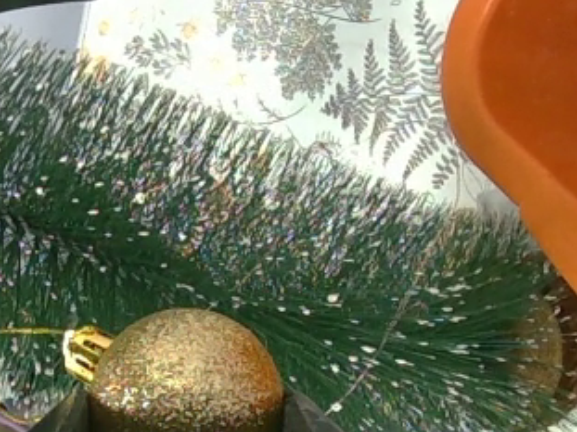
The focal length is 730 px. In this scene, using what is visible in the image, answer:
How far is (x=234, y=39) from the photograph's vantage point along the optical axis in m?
0.552

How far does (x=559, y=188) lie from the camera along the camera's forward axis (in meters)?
0.261

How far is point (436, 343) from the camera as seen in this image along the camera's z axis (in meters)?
0.242

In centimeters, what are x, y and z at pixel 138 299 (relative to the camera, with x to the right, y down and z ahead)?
(-4.3, 2.4, 20.3)

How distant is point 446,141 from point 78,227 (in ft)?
0.901

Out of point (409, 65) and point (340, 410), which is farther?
point (409, 65)

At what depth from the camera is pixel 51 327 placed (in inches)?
7.54

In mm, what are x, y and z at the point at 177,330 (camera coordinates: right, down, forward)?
(-21, 22, 134)

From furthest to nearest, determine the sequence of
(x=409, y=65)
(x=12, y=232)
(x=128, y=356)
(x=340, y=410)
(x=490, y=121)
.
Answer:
(x=409, y=65) > (x=490, y=121) > (x=340, y=410) > (x=12, y=232) > (x=128, y=356)

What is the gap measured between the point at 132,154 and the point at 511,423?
176 millimetres

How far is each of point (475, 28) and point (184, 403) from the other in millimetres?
209

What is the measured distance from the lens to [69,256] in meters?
0.192

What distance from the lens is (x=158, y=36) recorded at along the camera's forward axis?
24.51 inches

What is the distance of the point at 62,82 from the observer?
18.3 cm

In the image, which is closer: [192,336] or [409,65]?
[192,336]

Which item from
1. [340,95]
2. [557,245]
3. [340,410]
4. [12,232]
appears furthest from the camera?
[340,95]

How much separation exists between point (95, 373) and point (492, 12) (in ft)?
0.694

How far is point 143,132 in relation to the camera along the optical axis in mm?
194

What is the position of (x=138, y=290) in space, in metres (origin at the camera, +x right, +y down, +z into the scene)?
(-0.043, 0.021, 0.203)

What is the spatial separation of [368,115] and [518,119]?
0.180 m

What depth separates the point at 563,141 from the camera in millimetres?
287

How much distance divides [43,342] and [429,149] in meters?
0.286

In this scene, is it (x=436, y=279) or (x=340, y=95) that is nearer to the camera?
(x=436, y=279)
